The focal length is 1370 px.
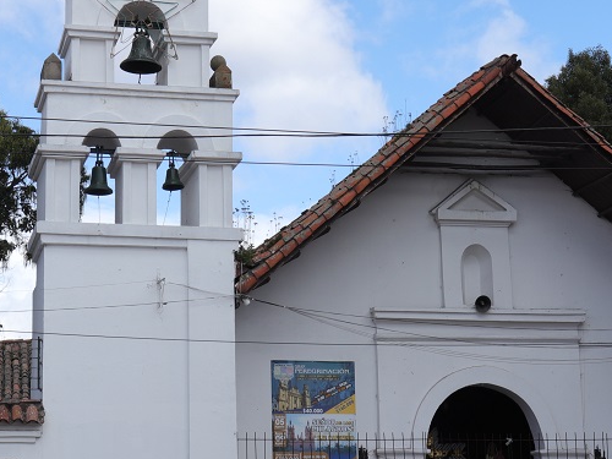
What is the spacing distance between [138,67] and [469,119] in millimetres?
5686

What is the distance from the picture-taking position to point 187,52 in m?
17.7

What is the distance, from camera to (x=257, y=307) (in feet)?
62.2

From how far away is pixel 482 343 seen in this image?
19945 millimetres

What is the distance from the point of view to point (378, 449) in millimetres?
18933

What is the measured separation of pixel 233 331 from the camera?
17.3 m

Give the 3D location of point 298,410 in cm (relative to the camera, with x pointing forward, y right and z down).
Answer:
(1877, -11, 247)

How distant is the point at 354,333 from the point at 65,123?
16.9 feet

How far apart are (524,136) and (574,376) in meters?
3.59

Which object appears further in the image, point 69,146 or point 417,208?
point 417,208

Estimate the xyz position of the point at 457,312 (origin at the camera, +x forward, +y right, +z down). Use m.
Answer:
(19.80, 2.17, 1.19)

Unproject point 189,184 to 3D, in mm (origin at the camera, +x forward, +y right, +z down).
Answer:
(18103, -1551, -601)

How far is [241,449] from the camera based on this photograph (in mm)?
18362

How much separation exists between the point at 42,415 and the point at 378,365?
5187 mm

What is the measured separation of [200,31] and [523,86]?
474 centimetres

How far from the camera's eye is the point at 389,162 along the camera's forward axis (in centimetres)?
1851

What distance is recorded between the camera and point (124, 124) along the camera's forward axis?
56.9ft

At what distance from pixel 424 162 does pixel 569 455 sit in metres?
4.67

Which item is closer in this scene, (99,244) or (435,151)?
(99,244)

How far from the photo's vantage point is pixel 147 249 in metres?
17.2
